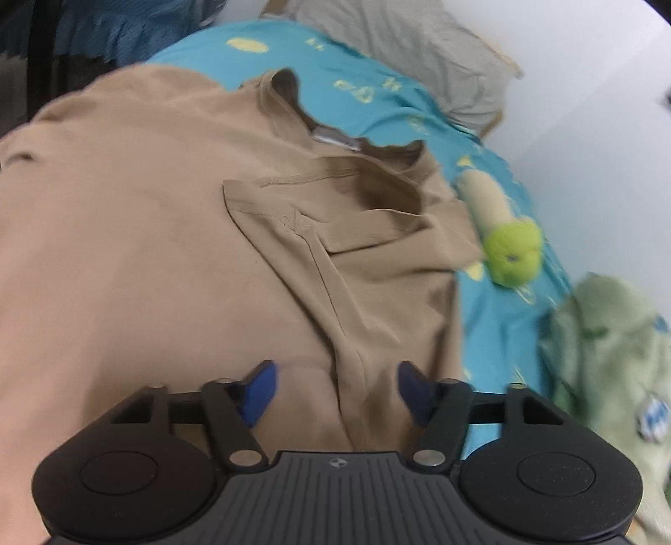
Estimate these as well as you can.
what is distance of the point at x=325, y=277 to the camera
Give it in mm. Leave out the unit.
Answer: 184
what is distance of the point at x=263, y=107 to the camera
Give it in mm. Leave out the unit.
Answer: 250
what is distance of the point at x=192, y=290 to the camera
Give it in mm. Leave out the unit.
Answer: 148
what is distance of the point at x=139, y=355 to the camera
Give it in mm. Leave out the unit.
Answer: 120
